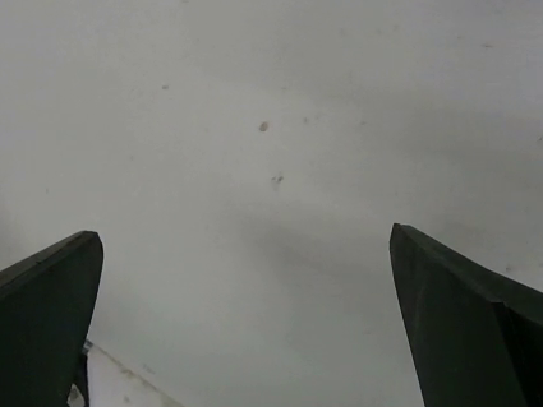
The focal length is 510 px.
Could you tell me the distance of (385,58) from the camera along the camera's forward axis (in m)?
0.194

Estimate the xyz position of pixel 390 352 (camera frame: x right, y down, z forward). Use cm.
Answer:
(5.3, 6.7, 23.2)

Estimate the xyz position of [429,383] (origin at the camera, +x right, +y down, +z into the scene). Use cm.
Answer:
(3.7, 4.2, 11.9)

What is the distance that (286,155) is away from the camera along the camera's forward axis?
0.236 m

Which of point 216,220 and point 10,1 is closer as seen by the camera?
point 216,220

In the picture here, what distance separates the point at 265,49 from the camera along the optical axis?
226 mm

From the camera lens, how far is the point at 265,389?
0.291 m

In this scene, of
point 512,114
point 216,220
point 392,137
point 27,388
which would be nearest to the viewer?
point 27,388

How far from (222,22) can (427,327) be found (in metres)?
0.174

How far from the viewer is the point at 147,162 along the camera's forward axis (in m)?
0.297

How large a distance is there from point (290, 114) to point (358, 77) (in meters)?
0.038

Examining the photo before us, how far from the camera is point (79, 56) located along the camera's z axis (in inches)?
12.16

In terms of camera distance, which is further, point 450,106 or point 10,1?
point 10,1

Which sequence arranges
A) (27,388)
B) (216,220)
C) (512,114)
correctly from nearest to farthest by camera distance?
(27,388), (512,114), (216,220)

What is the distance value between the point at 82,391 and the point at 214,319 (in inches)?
7.60

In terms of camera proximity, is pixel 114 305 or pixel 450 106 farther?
pixel 114 305

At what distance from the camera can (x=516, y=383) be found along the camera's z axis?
78 mm

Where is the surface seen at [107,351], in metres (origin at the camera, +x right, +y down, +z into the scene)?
(-0.125, 0.113, 0.388)

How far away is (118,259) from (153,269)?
0.037 metres

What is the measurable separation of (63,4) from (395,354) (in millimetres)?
277

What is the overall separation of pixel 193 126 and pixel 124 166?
0.070 metres

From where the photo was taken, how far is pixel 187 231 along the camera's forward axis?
0.294 meters

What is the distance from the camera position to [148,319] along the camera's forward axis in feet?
1.122
